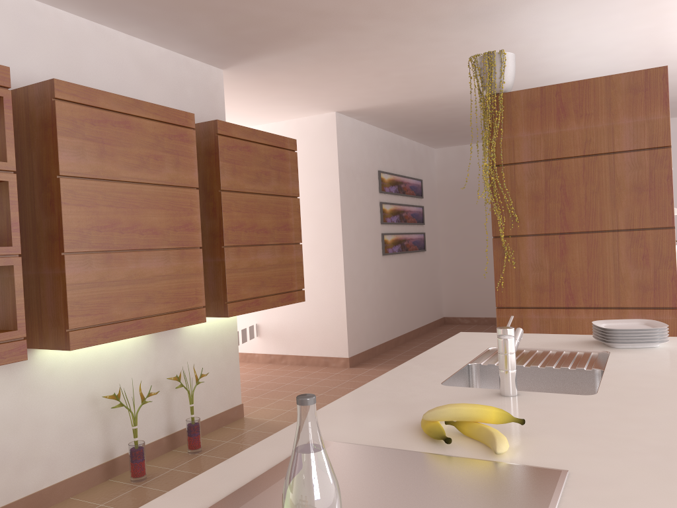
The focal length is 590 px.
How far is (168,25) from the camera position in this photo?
10.9 feet

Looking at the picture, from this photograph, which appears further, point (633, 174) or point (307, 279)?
point (307, 279)

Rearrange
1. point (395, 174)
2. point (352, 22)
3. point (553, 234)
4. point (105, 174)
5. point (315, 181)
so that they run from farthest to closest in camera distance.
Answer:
point (395, 174) → point (315, 181) → point (352, 22) → point (553, 234) → point (105, 174)

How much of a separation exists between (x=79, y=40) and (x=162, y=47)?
63 centimetres

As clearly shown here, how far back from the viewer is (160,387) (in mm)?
3543

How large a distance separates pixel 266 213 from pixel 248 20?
48.1 inches

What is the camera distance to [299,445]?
0.65 meters

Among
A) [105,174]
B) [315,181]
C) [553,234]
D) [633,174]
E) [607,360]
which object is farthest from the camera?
[315,181]

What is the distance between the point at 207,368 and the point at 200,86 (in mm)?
1900

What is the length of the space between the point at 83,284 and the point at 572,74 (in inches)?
161

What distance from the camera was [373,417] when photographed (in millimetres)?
1364

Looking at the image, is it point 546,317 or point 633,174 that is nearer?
point 633,174

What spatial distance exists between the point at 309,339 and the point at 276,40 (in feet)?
10.4

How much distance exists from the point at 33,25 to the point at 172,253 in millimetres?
1311

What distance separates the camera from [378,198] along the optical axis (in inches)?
256

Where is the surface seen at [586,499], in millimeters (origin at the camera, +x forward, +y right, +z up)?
(884, 374, -370)

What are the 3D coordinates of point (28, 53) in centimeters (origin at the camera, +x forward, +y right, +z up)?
(287, -152, 98)

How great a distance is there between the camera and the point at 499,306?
131 inches

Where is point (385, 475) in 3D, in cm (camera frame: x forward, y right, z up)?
(100, 8, -38)

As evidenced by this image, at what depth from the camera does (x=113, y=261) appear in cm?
281

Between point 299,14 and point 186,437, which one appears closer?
point 299,14

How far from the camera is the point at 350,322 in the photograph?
19.0 ft

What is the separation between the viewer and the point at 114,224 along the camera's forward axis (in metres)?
2.83
